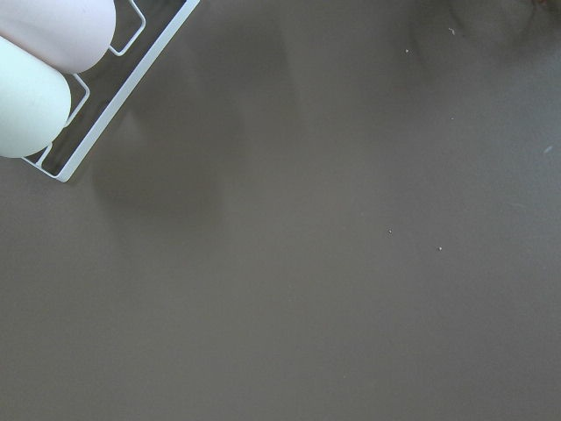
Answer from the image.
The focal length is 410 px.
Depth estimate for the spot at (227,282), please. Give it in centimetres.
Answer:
34.5 centimetres
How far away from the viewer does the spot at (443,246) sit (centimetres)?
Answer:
33.6 centimetres
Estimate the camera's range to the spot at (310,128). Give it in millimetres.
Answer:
369 millimetres
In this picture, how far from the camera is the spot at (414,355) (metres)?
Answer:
0.319 metres
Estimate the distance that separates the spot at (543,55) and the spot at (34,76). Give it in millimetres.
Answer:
416 millimetres
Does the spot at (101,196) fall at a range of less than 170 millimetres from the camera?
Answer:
No
